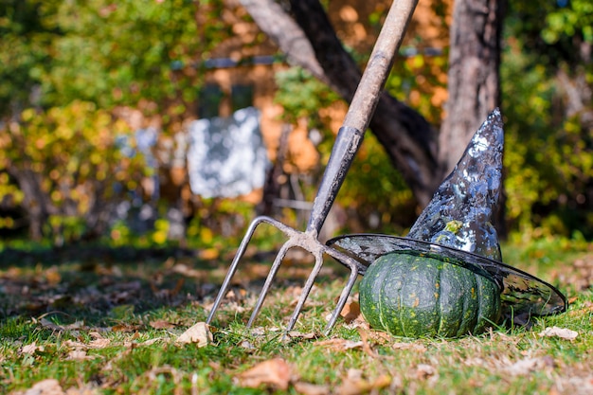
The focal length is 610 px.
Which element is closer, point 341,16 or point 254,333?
point 254,333

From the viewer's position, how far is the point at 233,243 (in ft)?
26.5

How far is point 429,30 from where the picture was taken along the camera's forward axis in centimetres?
906

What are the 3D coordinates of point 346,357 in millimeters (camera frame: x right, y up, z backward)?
(189, -608, -2320)

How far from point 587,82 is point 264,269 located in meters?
6.67

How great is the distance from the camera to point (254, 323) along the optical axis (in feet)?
9.98

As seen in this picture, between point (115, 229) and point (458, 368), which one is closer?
point (458, 368)

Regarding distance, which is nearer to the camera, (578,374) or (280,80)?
(578,374)

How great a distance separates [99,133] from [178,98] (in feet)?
4.85

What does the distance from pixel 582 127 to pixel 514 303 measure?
646cm

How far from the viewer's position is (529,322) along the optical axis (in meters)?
2.89

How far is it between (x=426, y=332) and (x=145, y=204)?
752cm

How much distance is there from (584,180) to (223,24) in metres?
5.58

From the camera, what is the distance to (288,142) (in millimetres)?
8414

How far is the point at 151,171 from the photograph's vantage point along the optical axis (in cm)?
826

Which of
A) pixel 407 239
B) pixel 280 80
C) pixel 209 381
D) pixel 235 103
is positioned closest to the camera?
pixel 209 381

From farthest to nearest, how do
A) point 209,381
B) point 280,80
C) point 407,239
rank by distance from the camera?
point 280,80 → point 407,239 → point 209,381

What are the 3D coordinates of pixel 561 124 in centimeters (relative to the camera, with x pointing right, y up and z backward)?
(387, 107, -895)

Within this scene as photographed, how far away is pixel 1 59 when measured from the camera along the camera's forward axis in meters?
10.6

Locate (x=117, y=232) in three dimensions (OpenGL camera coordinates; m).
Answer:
(-2.58, -0.51, -8.82)

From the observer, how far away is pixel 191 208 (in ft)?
32.2

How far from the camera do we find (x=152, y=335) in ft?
8.98

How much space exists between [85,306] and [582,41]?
8812 millimetres
